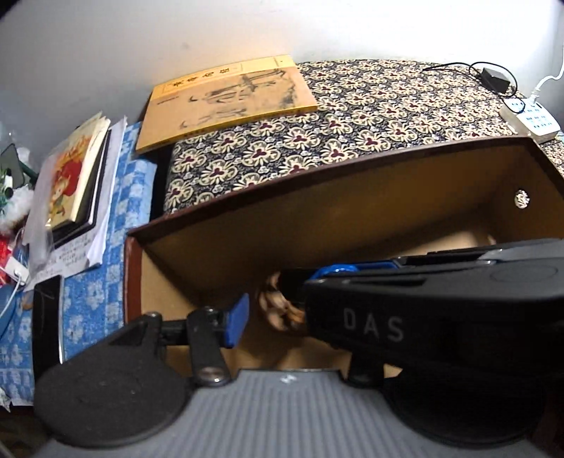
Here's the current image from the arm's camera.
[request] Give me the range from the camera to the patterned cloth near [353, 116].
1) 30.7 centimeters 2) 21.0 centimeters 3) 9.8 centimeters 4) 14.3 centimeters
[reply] 1) 30.7 centimeters
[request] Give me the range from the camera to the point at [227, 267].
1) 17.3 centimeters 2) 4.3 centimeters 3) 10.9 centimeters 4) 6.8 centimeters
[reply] 1) 17.3 centimeters
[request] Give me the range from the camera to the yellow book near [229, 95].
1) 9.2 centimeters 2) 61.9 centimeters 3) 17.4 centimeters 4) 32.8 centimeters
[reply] 4) 32.8 centimeters
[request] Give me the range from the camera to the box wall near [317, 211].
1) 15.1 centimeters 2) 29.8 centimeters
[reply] 1) 15.1 centimeters
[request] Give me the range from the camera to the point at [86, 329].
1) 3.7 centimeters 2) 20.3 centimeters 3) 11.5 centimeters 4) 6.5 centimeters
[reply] 2) 20.3 centimeters
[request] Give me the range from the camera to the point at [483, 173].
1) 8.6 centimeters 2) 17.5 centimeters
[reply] 2) 17.5 centimeters
